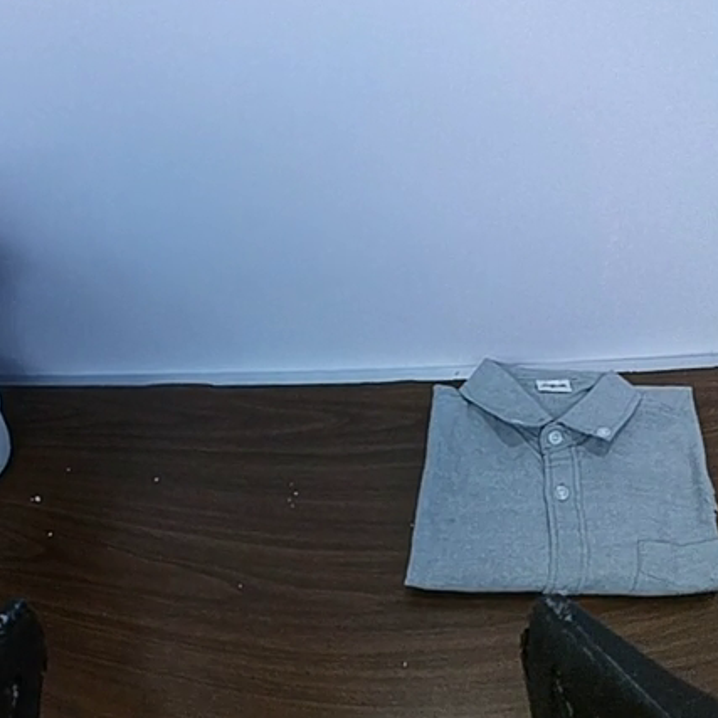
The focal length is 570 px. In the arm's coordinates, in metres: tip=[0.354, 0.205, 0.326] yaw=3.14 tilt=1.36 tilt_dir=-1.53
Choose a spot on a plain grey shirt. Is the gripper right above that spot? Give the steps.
Plain grey shirt: pixel (565, 483)
Where the gripper would land: below the image
Gap right in the image ≈ 0.165 m
Gap up in the image ≈ 0.211 m
Image right, in the arm's axes = (cos(yaw), sin(yaw)) = (cos(3.14), sin(3.14)) = (-1.000, 0.002)
Image up, in the arm's axes = (-sin(yaw), cos(yaw)) = (-0.002, -1.000)
Move = gap right × image right + gap up × image up = 0.165 × (-1.000, 0.002) + 0.211 × (-0.002, -1.000) = (-0.165, -0.211) m
Goal = tip + move = (0.354, 0.205) + (-0.165, -0.211) = (0.189, -0.006) m
Distance to move = √((-0.165)² + (-0.211)²) = 0.268 m
Lined up (within 0.02 m)? 0.268 ≥ 0.02, so no
